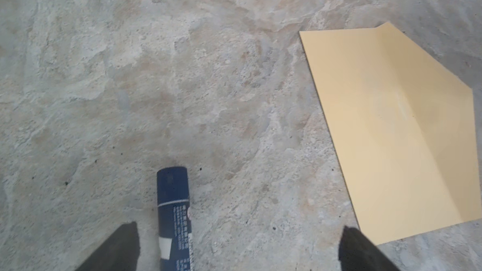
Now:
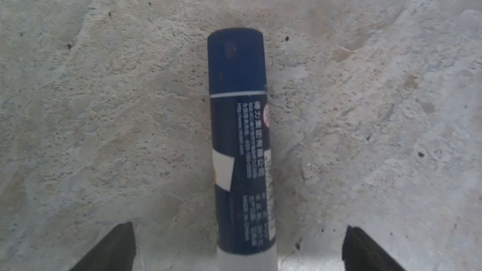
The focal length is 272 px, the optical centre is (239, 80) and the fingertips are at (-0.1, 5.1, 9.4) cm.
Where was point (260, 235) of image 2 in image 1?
out of view
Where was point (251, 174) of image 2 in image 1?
[180, 247]
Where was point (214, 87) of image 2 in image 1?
[160, 200]
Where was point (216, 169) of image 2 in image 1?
[161, 248]
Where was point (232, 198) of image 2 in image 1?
[170, 263]
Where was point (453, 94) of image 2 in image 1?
[286, 192]
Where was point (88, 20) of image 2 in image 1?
[81, 165]
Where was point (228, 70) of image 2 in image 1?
[168, 191]
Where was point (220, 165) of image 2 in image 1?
[163, 245]
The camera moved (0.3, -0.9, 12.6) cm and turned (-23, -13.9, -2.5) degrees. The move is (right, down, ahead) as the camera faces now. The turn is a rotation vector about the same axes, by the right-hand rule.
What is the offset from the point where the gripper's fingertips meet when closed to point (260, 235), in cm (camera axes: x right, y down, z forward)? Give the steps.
Same point in image 1: out of view, so can't triangulate
Estimated depth: about 10.7 cm
Right of the camera: about 0.8 cm
Down from the camera: about 5.7 cm
From the fingertips = (right, down, depth) - fingertips = (0.8, 5.7, 10.7) - (-0.1, 5.1, 9.4) = (0.9, 0.6, 1.3) cm
If I closed now, would that point be between the fingertips? maybe
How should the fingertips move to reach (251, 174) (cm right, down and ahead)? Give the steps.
Same point in image 1: (180, 247)
Lens distortion: small, but non-square pixels can throw off triangulation
Estimated depth: about 10.9 cm
Right of the camera: about 0.5 cm
Down from the camera: about 3.5 cm
From the fingertips = (right, down, depth) - fingertips = (0.5, 3.5, 10.9) - (-0.1, 5.1, 9.4) = (0.6, -1.6, 1.5) cm
If I closed now, would that point be between the fingertips? no
